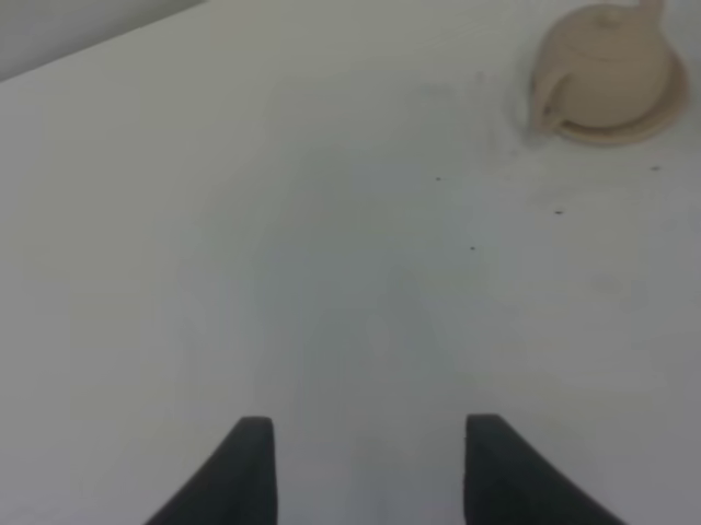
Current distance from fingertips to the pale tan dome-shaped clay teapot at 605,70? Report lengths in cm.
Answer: The pale tan dome-shaped clay teapot at 605,70 is 39.3 cm away.
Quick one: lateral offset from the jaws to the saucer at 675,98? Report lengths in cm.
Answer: That's 21.8 cm to the right.
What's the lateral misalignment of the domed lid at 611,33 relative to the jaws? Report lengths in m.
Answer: It's 0.167 m to the right.
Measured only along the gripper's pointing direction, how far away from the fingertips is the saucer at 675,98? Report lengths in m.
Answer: 0.366 m.
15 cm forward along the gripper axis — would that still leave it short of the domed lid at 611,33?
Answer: yep
